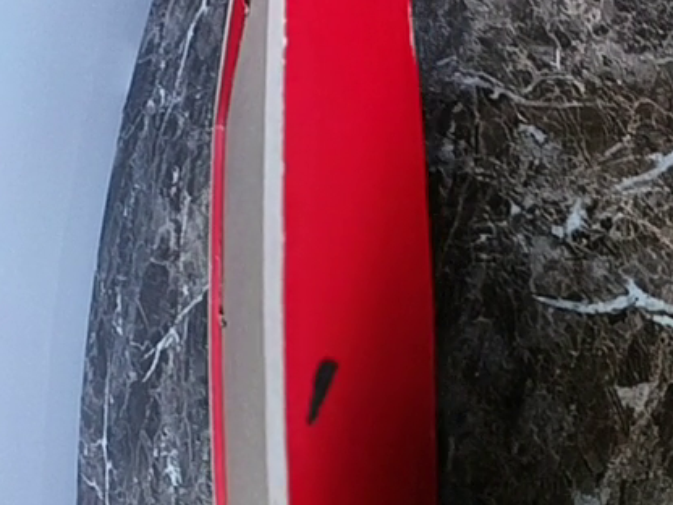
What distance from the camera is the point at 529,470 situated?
0.225 metres

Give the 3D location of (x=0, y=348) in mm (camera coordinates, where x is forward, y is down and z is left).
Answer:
(568, 110, 398)

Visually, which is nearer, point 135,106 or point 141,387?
point 141,387

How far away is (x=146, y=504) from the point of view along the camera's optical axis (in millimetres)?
474

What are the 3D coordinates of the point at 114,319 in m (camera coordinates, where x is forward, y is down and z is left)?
(0.552, 0.069, 0.235)

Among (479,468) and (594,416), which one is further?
(479,468)

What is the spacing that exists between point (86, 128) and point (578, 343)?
589mm

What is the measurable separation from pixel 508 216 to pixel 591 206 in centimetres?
4.1

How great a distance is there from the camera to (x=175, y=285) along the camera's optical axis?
463 mm

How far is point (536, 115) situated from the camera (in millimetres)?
245

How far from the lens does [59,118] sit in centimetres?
58.2

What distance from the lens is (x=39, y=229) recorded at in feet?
1.922

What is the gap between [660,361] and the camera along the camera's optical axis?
191 mm

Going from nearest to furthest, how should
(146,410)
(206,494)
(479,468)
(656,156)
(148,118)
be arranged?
(656,156)
(479,468)
(206,494)
(146,410)
(148,118)

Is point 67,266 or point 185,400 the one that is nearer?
point 185,400

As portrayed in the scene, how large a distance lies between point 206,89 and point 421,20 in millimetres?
231

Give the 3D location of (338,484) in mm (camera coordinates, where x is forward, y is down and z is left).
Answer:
(70, 31, 0)

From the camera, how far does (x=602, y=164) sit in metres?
0.220

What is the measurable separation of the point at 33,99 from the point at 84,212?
0.494ft

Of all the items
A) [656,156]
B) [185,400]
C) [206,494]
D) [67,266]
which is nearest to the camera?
[656,156]

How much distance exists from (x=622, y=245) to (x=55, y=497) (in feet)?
2.386

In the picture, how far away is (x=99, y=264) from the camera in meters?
0.602

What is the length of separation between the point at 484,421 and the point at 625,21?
0.197m
